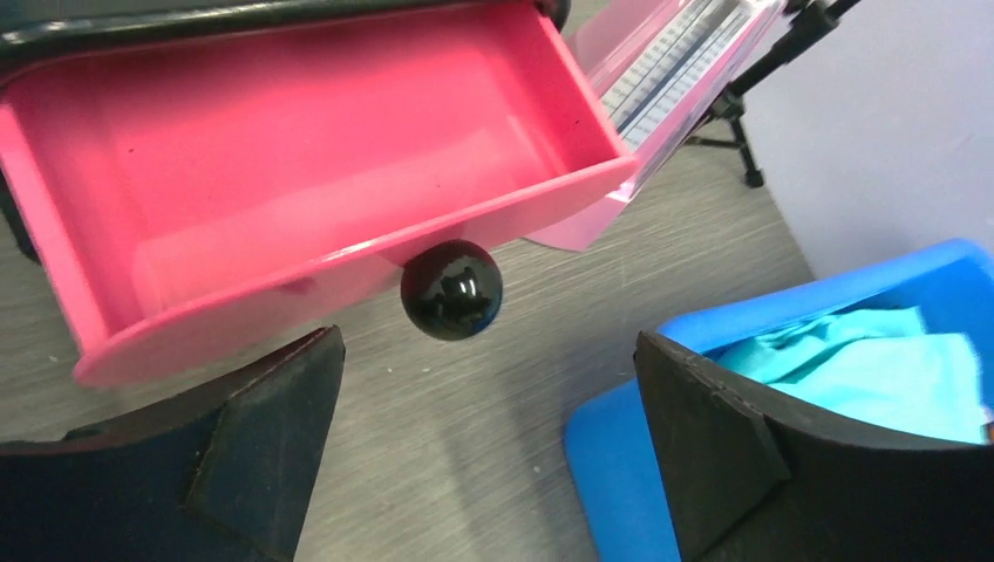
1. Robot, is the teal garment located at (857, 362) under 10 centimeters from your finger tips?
No
